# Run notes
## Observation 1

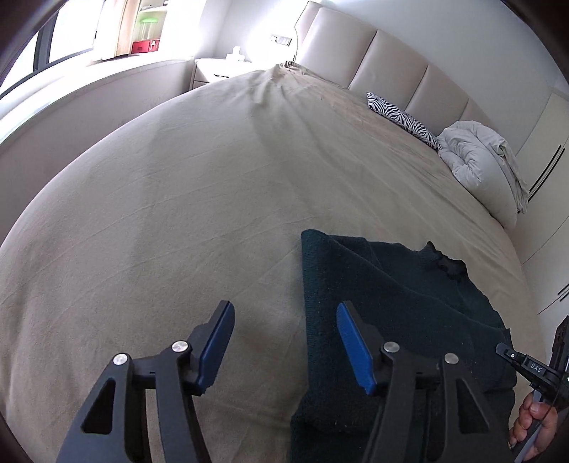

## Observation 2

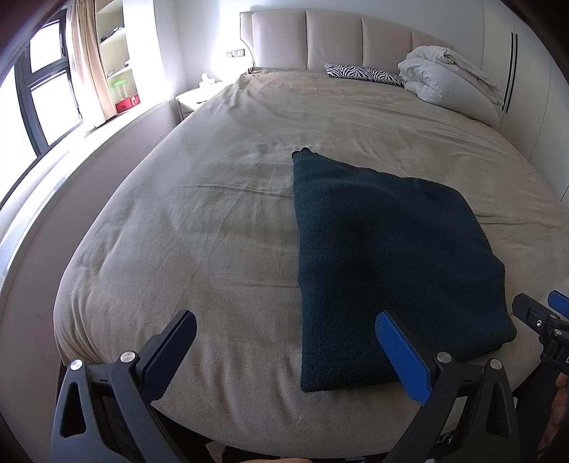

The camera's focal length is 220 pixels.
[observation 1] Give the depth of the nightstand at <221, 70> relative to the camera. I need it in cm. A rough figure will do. 107 centimetres
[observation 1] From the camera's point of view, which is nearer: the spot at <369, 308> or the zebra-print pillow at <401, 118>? the spot at <369, 308>
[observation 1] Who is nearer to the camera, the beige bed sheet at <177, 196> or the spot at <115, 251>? the spot at <115, 251>
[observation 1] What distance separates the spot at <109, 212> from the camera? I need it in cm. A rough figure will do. 14 centimetres
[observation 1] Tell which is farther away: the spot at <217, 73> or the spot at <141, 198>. the spot at <217, 73>
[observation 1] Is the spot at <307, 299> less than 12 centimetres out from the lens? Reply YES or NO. NO
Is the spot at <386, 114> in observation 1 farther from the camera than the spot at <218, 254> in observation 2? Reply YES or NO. YES
